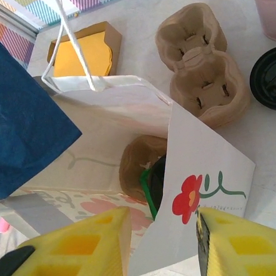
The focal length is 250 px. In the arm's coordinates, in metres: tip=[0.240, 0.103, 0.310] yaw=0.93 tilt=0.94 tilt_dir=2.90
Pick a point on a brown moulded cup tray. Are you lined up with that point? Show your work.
Brown moulded cup tray: pixel (203, 70)
Where the gripper would land if lowered straight down: (266, 223)
Offset right in the picture ≈ -0.049 m
Offset up in the picture ≈ 0.222 m
Picture right, in the arm's axes = (cos(yaw), sin(yaw)) = (cos(0.93), sin(0.93)) = (0.598, 0.802)
Picture up, in the arm's axes = (-sin(yaw), cos(yaw)) = (-0.802, 0.598)
Move = offset right × picture right + offset up × picture up = -0.049 × (0.598, 0.802) + 0.222 × (-0.802, 0.598) = (-0.207, 0.093) m
New position = tip + move = (0.240, 0.103) + (-0.207, 0.093) = (0.033, 0.196) m
Distance to move = √((-0.207)² + 0.093²) = 0.227 m
Lined up (within 0.02 m)? 0.227 ≥ 0.02, so no
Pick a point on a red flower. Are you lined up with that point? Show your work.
Red flower: pixel (186, 199)
Where the gripper would land if lowered straight down: (266, 223)
Offset right in the picture ≈ -0.030 m
Offset up in the picture ≈ 0.016 m
Picture right, in the arm's axes = (cos(yaw), sin(yaw)) = (cos(0.93), sin(0.93)) = (0.598, 0.802)
Picture up, in the arm's axes = (-sin(yaw), cos(yaw)) = (-0.802, 0.598)
Move = offset right × picture right + offset up × picture up = -0.030 × (0.598, 0.802) + 0.016 × (-0.802, 0.598) = (-0.031, -0.014) m
New position = tip + move = (0.240, 0.103) + (-0.031, -0.014) = (0.209, 0.089) m
Distance to move = √((-0.031)² + (-0.014)²) = 0.034 m
Lined up (within 0.02 m)? 0.034 ≥ 0.02, so no
